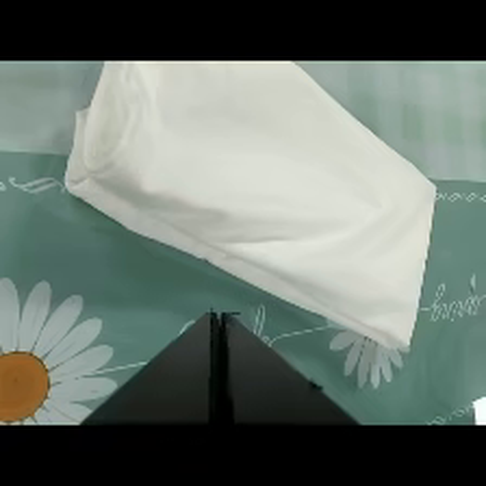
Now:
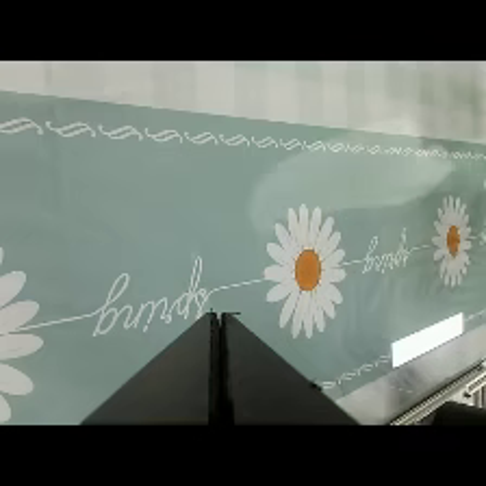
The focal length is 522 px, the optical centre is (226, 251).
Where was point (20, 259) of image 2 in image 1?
[96, 307]
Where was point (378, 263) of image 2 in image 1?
[446, 311]
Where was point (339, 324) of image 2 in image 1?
[409, 374]
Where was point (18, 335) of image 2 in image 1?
[92, 378]
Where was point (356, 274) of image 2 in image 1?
[425, 322]
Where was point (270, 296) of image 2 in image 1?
[333, 344]
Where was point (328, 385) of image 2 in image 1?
hidden
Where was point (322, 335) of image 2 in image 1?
[390, 385]
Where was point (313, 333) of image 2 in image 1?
[380, 382]
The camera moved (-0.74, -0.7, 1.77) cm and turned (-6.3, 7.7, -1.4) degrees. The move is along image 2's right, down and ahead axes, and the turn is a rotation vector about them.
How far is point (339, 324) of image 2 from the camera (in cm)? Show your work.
Match in image 1: (409, 374)
Lens distortion: small
With the camera's turn undone = (409, 374) rotated by (6.3, -7.7, 1.4) degrees = (328, 315)
Disparity in x = 328 - 339 = -11 px
Pixels from centre = 328 - 226 = 102 px
Depth = (focal length * move right - pixels from centre * move ahead) / disparity = (522 * (-0.74) - 102 * 1.77) / (-11) = (-386.28 - 180.54) / (-11) = -566.82 / (-11) = 51.5 cm
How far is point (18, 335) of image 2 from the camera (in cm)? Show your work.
Match in image 1: (92, 378)
Lens distortion: small
With the camera's turn undone = (92, 378) rotated by (6.3, -7.7, 1.4) degrees = (15, 319)
Disparity in y = 319 - 335 = -16 px
Pixels from centre = 319 - 251 = 68 px
Depth = (focal length * move down - pixels from centre * move ahead) / disparity = (522 * (-0.7) - 68 * 1.77) / (-16) = (-365.4 - 120.36) / (-16) = -485.76 / (-16) = 30.4 cm
